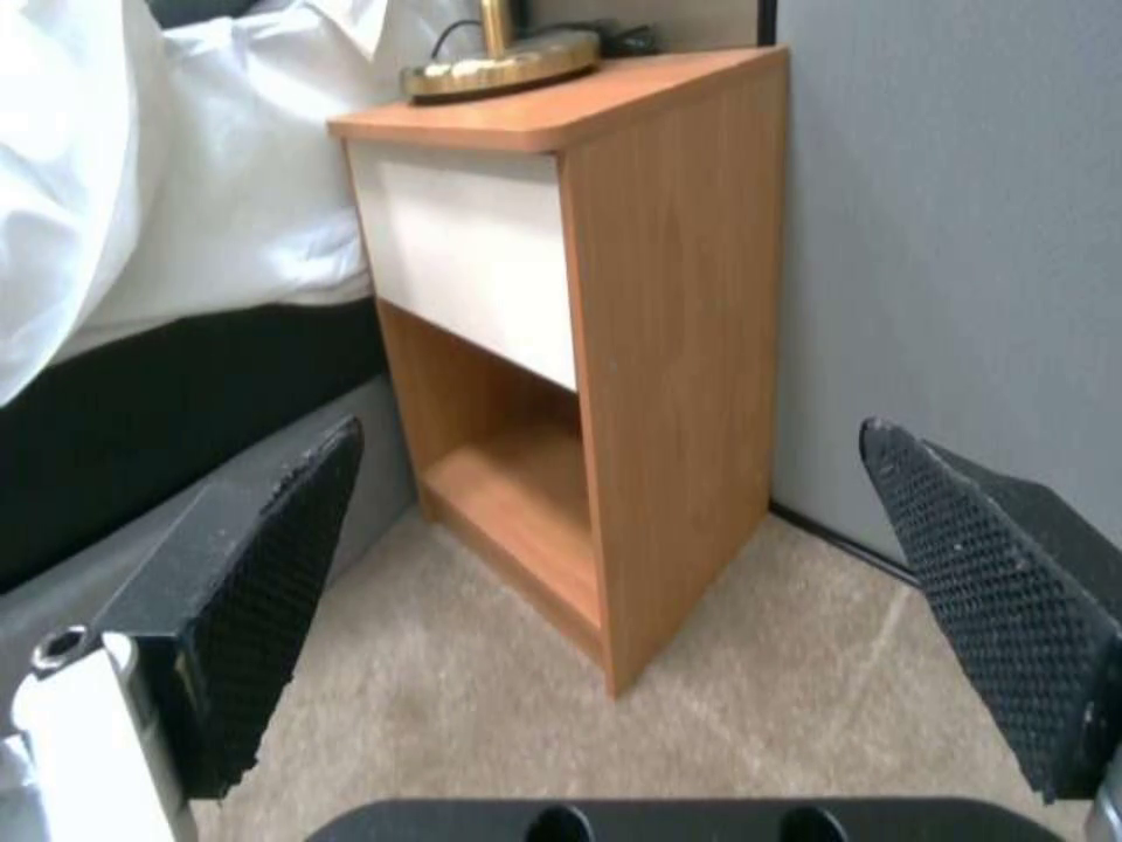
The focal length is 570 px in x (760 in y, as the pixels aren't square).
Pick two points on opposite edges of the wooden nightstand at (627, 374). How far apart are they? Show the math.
Actual size ≈ 52.1 cm
Edge pixels: (403, 419), (774, 346)
Size in the image = sqrt((774 - 403)^2 + (419 - 346)^2) = 378 px
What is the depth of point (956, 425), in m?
0.601
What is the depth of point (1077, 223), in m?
0.475
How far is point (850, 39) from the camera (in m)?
0.548
